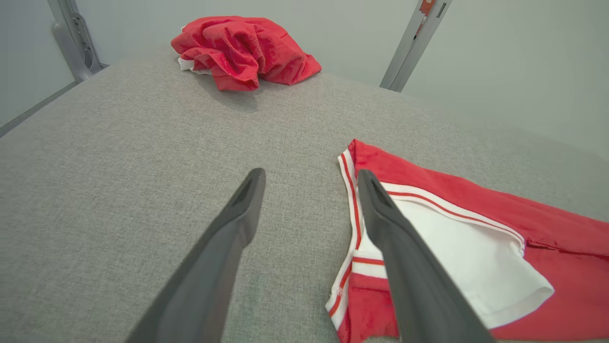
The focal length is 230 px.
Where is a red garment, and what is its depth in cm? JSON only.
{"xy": [241, 46], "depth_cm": 26.6}
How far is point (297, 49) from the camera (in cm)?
32.9
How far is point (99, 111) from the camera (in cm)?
24.7
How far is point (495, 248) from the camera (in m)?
0.196
